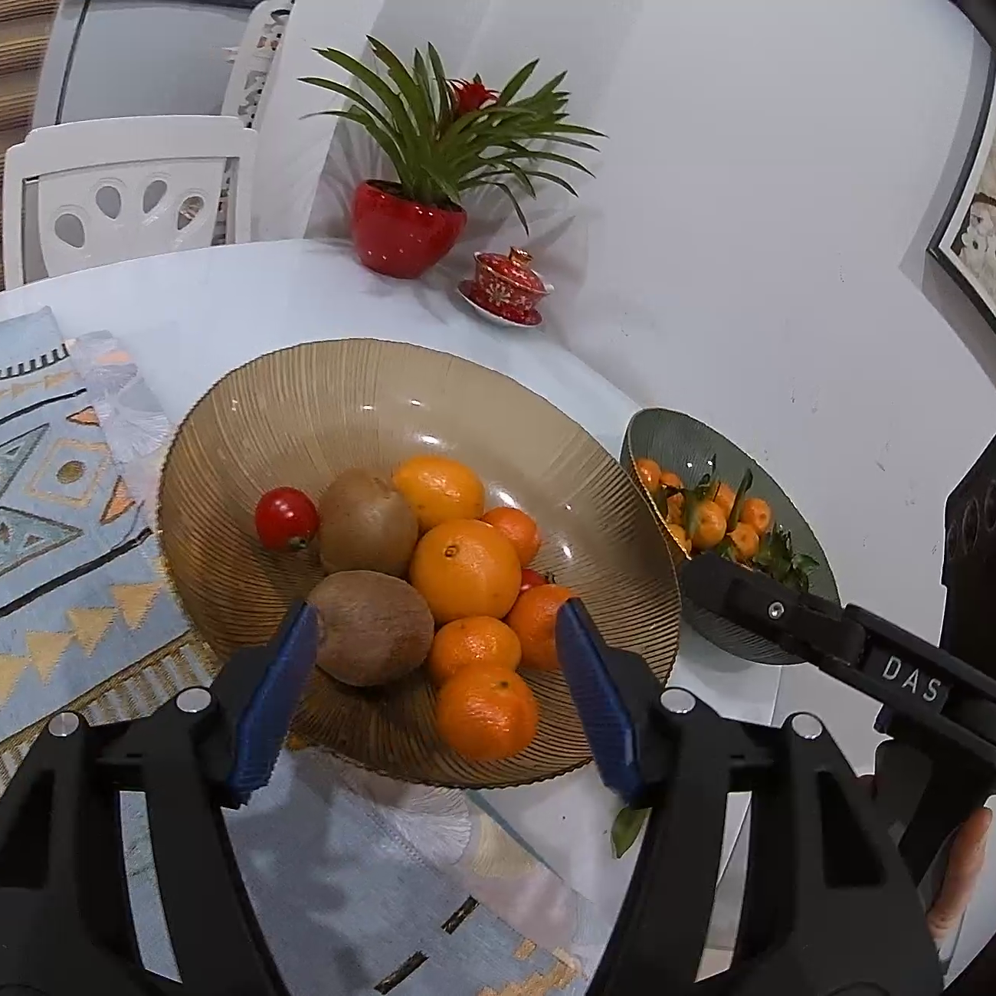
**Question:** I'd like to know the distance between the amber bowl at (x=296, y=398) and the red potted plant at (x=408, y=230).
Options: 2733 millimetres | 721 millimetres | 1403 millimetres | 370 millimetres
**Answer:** 370 millimetres

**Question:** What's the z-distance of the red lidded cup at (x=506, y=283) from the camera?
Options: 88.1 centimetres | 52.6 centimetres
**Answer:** 52.6 centimetres

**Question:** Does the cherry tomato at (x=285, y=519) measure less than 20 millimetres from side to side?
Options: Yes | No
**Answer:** No

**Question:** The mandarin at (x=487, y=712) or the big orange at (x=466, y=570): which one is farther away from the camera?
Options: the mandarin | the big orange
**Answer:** the big orange

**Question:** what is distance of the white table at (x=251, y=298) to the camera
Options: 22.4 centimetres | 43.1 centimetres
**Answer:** 43.1 centimetres

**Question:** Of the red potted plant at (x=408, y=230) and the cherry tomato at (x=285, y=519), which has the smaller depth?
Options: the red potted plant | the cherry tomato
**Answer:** the cherry tomato

